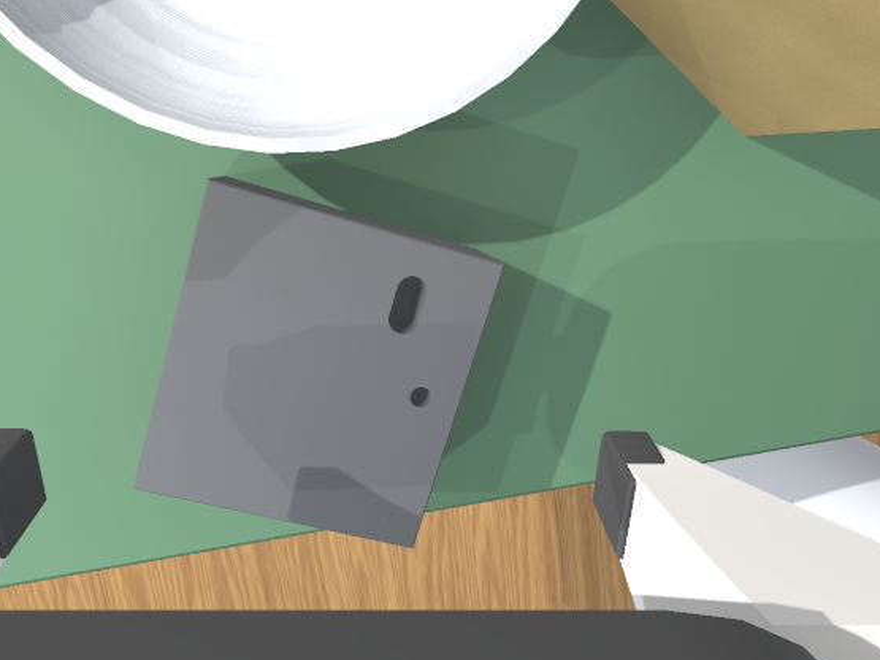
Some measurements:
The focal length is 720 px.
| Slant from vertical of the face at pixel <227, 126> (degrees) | 26° |
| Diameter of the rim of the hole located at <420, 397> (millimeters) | 5 mm |
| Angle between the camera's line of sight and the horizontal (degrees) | 73° |
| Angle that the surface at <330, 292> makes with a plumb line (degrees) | 90° |
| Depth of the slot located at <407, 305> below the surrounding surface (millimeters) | 14 mm |
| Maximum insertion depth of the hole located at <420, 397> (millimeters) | 5 mm |
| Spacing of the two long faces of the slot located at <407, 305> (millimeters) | 7 mm |
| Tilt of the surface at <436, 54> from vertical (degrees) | 36° |
